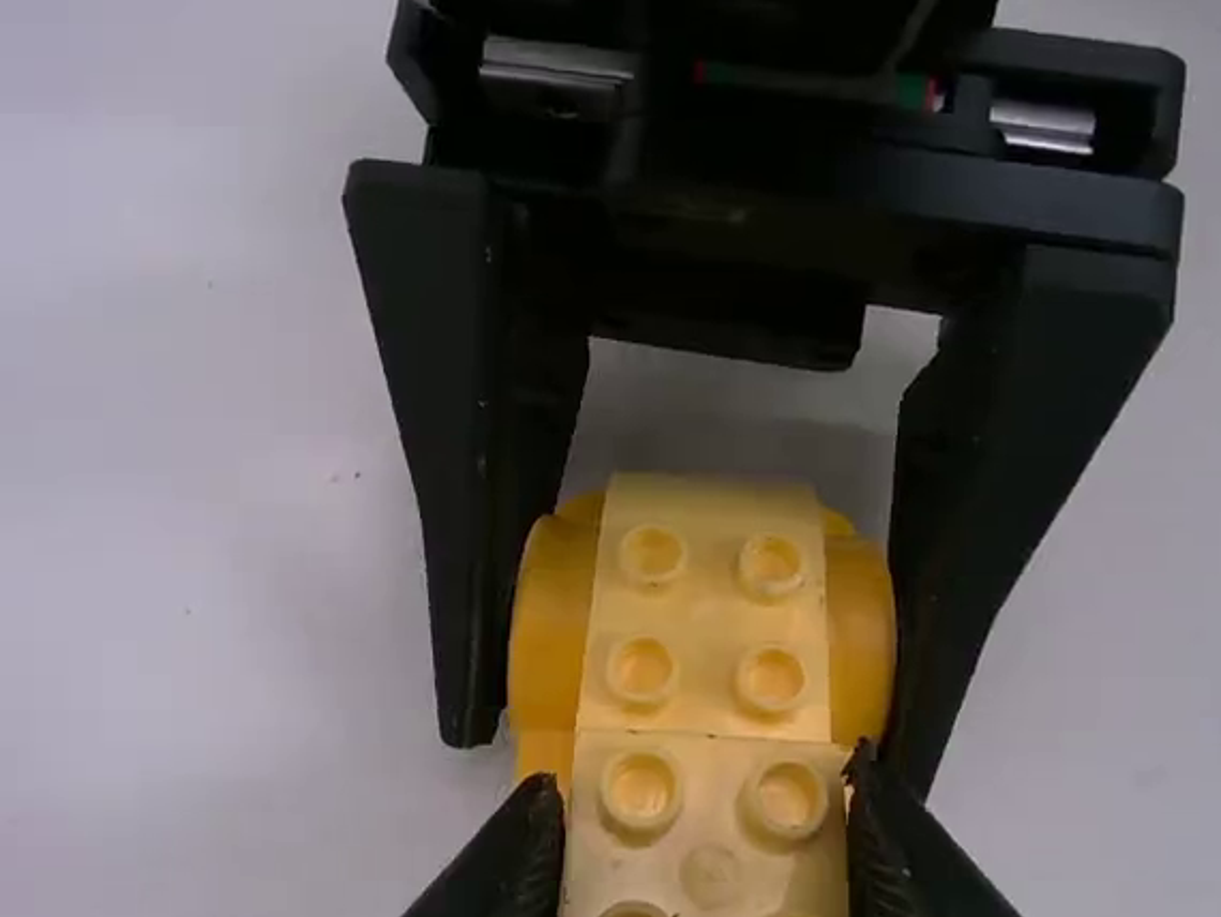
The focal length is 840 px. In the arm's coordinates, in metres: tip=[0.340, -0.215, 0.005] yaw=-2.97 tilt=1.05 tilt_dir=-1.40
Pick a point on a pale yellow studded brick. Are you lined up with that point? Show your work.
Pale yellow studded brick: pixel (707, 858)
Where the gripper would land if lowered vertically: (708, 815)
Offset right in the image ≈ 0.000 m
Offset up in the image ≈ -0.004 m
Image right, in the arm's axes = (cos(yaw), sin(yaw)) = (cos(-2.97), sin(-2.97)) = (-0.985, -0.171)
Image up, in the arm's axes = (-sin(yaw), cos(yaw)) = (0.171, -0.985)
Move = offset right * image right + offset up * image up = 0.000 * (-0.985, -0.171) + (-0.004) * (0.171, -0.985) = (-0.001, 0.004) m
Goal = tip + move = (0.340, -0.215) + (-0.001, 0.004) = (0.339, -0.211) m
Length of the move = sqrt((-0.001)^2 + 0.004^2) = 0.004 m
Lined up (within 0.02 m)? 0.004 < 0.02, so yes
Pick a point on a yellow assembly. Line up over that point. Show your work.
Yellow assembly: pixel (855, 633)
Where the gripper would land if lowered vertically: (708, 815)
Offset right in the image ≈ 0.020 m
Offset up in the image ≈ 0.024 m
Image right, in the arm's axes = (cos(yaw), sin(yaw)) = (cos(-2.97), sin(-2.97)) = (-0.985, -0.171)
Image up, in the arm's axes = (-sin(yaw), cos(yaw)) = (0.171, -0.985)
Move = offset right * image right + offset up * image up = 0.020 * (-0.985, -0.171) + 0.024 * (0.171, -0.985) = (-0.016, -0.027) m
Goal = tip + move = (0.340, -0.215) + (-0.016, -0.027) = (0.324, -0.242) m
Length of the move = sqrt((-0.016)^2 + (-0.027)^2) = 0.031 m
Lined up already (within 0.02 m)? 0.031 >= 0.02, so no
